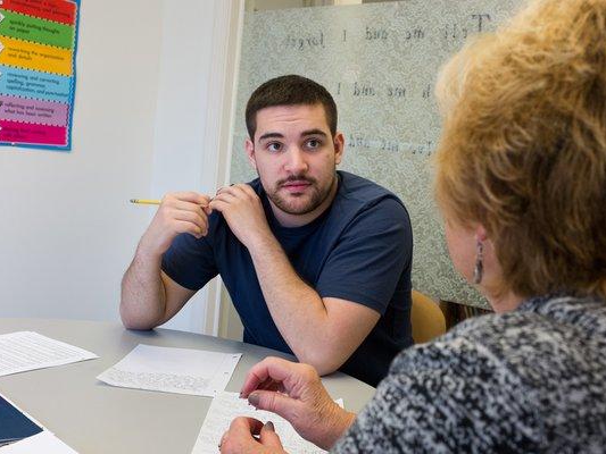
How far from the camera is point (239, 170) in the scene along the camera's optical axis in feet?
8.09

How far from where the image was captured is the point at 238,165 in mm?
2467

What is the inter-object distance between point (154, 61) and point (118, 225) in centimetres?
65

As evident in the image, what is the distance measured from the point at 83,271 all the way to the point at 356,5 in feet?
4.44

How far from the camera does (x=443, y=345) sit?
527 millimetres

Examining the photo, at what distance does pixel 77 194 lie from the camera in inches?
90.3

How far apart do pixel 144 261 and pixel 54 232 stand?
862 millimetres

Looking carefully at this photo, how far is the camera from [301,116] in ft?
5.21

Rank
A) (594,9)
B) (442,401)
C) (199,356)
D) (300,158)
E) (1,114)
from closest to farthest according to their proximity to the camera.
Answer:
(442,401) → (594,9) → (199,356) → (300,158) → (1,114)

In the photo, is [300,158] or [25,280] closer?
[300,158]

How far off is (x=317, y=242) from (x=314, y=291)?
0.19 metres

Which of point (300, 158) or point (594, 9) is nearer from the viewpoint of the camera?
point (594, 9)

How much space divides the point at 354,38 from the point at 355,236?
3.29ft

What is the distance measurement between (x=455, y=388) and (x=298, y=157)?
112 cm

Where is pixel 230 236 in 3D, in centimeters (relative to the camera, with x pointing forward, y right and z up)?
(162, -18, -2)

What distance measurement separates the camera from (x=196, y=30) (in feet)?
7.99

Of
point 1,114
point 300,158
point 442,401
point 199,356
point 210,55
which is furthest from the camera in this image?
point 210,55

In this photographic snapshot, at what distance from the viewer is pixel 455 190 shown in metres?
0.64

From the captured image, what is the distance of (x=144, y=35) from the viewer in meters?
2.46

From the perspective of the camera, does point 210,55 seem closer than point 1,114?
No

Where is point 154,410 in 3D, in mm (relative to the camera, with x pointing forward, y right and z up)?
(1036, -238, -294)

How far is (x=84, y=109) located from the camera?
2279 mm

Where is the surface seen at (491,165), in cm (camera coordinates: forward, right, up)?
(59, 17, 6)
